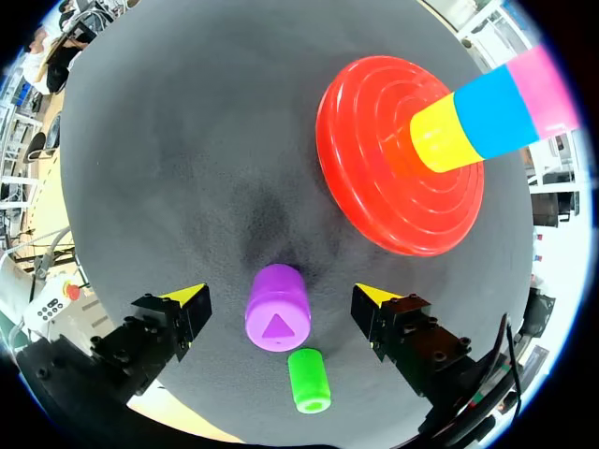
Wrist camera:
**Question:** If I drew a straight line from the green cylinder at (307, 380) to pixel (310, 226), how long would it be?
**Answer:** Straight line: 10.6 cm.

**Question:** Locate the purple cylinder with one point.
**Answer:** (277, 307)

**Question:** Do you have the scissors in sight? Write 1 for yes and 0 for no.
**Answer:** 0

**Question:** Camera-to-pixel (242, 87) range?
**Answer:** About 12.4 cm from the camera.

